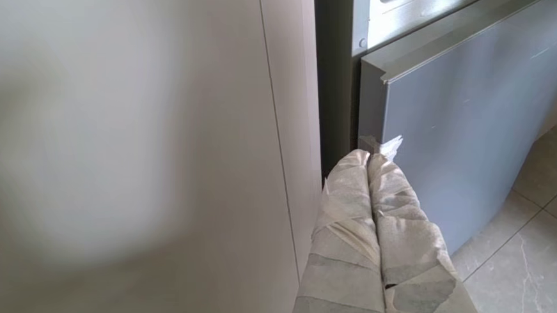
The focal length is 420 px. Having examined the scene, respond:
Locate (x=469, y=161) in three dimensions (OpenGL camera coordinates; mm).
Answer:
(368, -8, -774)

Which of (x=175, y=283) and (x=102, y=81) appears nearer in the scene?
(x=102, y=81)

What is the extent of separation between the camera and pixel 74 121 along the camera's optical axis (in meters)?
0.374

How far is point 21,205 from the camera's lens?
387mm

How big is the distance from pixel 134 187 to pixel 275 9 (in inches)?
9.00

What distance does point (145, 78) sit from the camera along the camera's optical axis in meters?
0.389

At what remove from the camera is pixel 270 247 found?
678 mm

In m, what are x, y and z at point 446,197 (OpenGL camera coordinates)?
(0.340, -0.082, -0.815)

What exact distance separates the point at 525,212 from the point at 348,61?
1.066 meters

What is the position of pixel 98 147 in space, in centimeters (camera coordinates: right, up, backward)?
(-15.9, 0.7, -40.0)

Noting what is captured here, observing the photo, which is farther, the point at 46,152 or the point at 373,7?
the point at 373,7

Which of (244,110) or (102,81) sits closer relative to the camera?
(102,81)

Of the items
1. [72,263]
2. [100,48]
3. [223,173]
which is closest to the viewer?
[100,48]

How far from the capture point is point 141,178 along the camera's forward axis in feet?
1.465

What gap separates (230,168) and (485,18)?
0.394 meters

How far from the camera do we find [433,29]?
0.541 metres

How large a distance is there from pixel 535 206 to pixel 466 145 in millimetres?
764

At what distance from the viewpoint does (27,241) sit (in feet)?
1.347

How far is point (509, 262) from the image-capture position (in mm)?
1144

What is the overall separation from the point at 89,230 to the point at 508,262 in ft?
3.732

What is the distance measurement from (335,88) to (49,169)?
1.108ft

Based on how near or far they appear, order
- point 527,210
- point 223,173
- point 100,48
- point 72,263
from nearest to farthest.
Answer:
point 100,48
point 72,263
point 223,173
point 527,210

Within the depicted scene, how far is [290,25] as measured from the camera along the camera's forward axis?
45.3 cm
